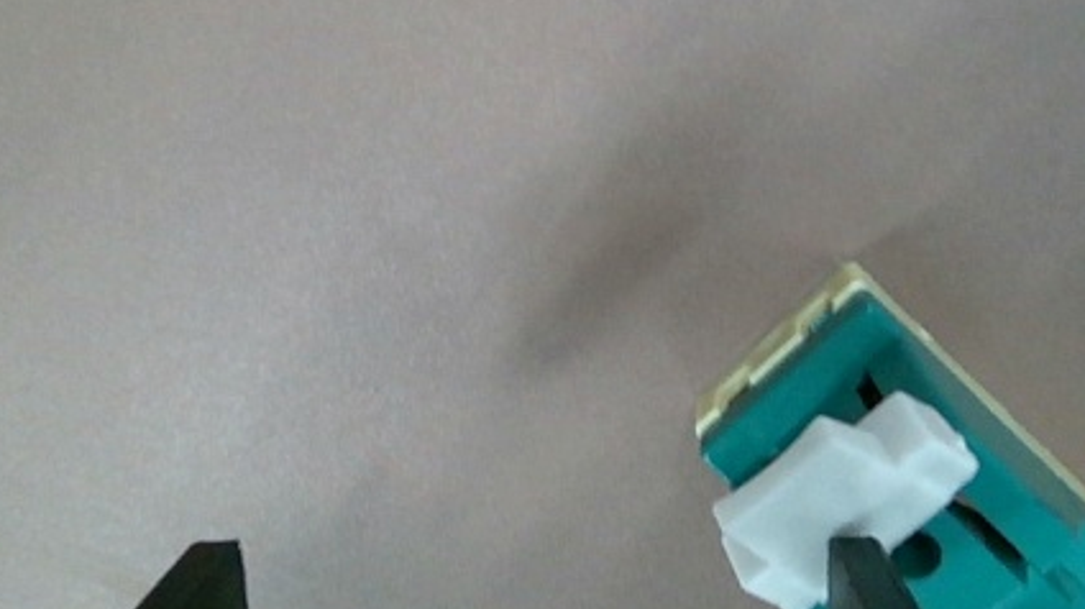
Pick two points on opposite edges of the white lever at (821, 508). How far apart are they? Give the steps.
True size: about 4.2 cm
Edge pixels: (736, 576), (939, 417)
Size in the image = sqrt((939 - 736)^2 + (576 - 417)^2) = 258 px
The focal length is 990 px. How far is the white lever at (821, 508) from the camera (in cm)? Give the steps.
Depth = focal length * true size / size in the image = 990 * 4.2 / 258 = 16.1 cm
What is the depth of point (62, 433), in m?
0.227
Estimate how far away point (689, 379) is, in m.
0.204
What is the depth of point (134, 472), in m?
0.226
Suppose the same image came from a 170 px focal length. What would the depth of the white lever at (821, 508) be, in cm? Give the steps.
Depth = focal length * true size / size in the image = 170 * 4.2 / 258 = 2.8 cm
